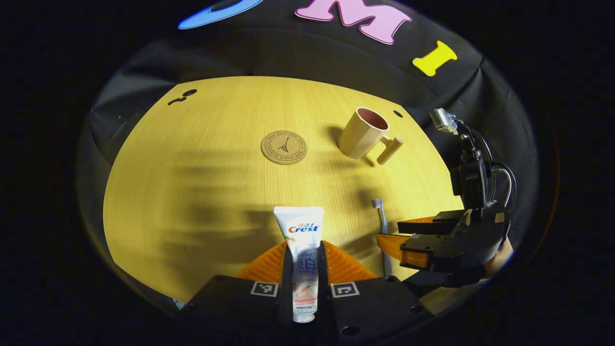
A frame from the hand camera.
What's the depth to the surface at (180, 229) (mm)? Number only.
155

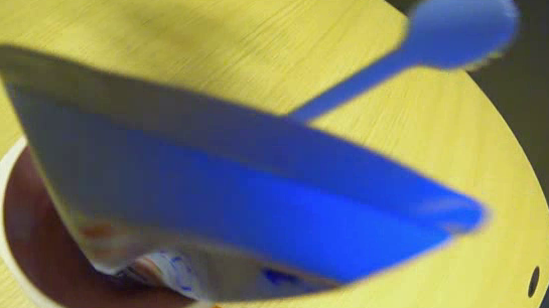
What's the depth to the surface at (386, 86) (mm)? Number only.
287

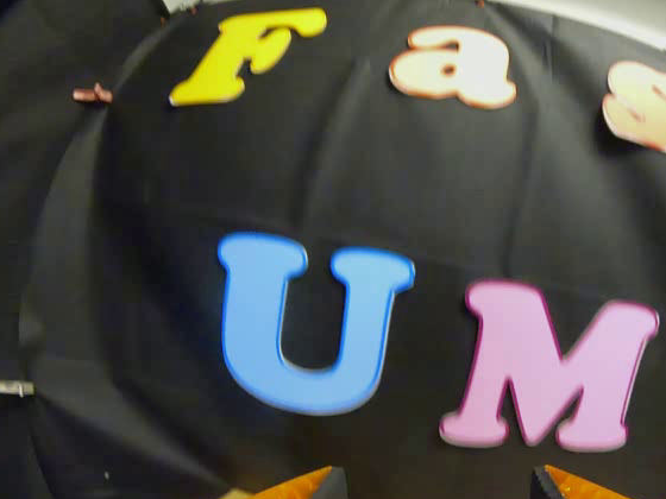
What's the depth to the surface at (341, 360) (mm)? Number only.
581

